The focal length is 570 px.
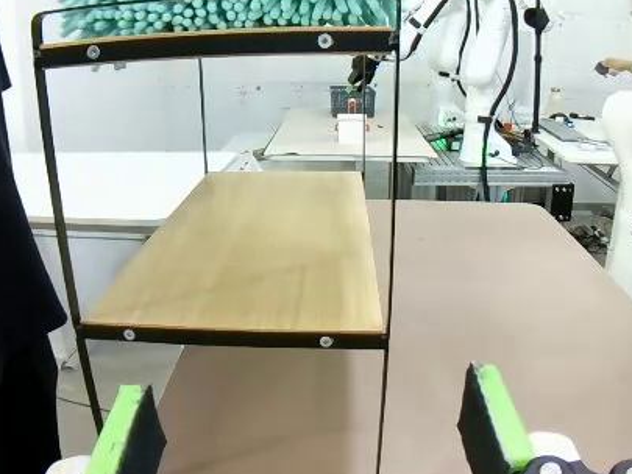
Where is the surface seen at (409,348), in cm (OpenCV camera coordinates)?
(10.6, 12.5, 62.0)

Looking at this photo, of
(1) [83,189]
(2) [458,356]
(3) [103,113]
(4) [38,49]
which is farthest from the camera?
(3) [103,113]

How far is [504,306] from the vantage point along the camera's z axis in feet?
2.332

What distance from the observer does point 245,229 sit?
0.506 metres

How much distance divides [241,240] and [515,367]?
328mm

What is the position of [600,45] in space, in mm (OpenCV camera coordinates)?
(1853, -1203, 3187)

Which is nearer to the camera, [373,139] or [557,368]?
[557,368]

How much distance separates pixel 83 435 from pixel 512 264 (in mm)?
1465

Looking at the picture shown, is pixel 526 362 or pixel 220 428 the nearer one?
pixel 220 428

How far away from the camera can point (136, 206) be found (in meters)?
1.119

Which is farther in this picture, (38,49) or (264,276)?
(264,276)

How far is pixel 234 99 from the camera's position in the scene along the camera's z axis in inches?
136.06

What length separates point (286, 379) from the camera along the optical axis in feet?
1.852

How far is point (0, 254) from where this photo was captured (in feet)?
1.907

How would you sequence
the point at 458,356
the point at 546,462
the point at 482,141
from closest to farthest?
the point at 546,462 < the point at 458,356 < the point at 482,141

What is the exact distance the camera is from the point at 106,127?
246.6cm

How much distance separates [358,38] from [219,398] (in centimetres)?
38.1

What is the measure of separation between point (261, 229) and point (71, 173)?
105.0 cm

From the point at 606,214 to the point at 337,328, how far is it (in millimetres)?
3473

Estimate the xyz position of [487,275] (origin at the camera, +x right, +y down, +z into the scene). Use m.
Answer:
(0.251, 0.056, 0.799)

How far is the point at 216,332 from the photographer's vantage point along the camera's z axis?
1.124 feet

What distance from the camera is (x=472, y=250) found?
88.6cm

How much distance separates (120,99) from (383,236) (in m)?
2.121
